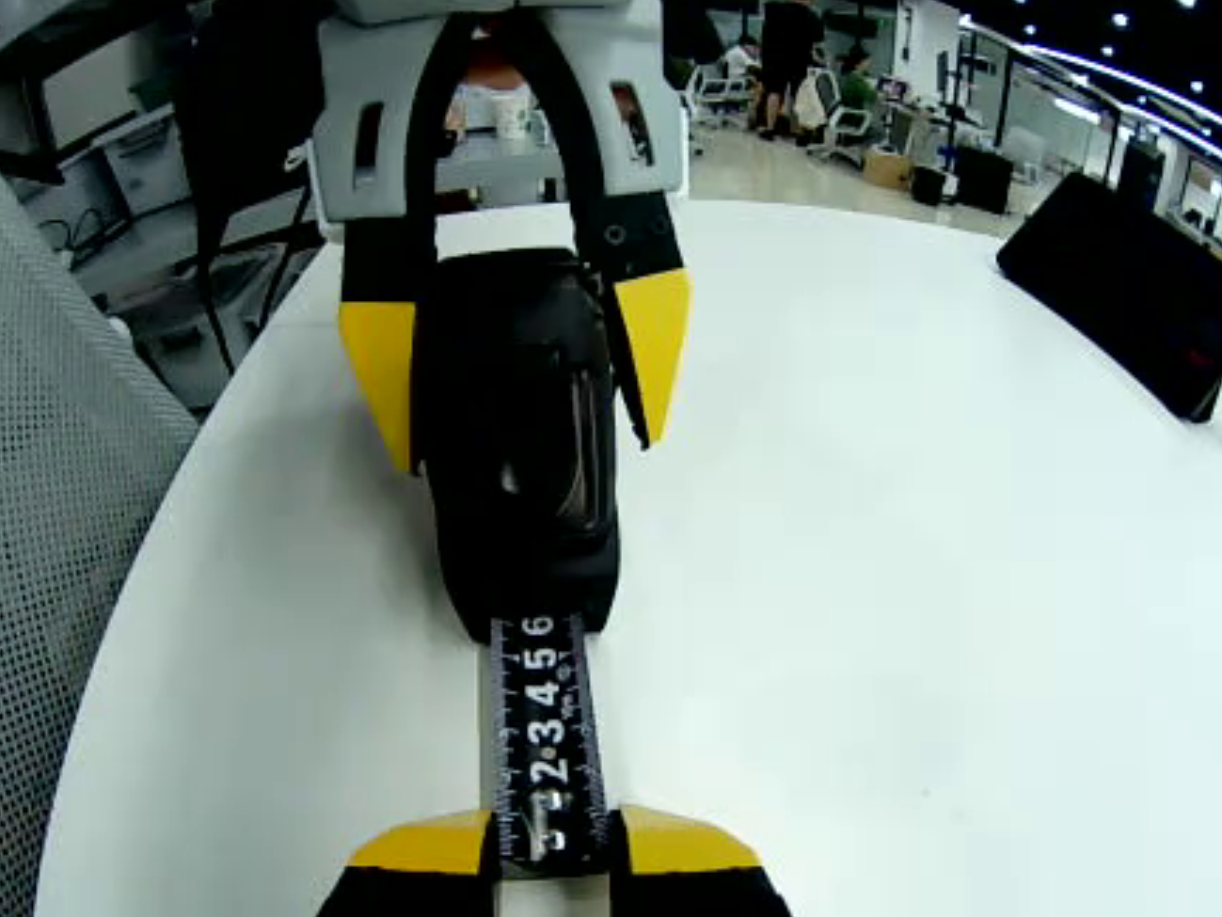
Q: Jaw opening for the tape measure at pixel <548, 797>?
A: ~2.2 centimeters
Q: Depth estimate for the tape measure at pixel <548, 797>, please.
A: ~11.9 centimeters
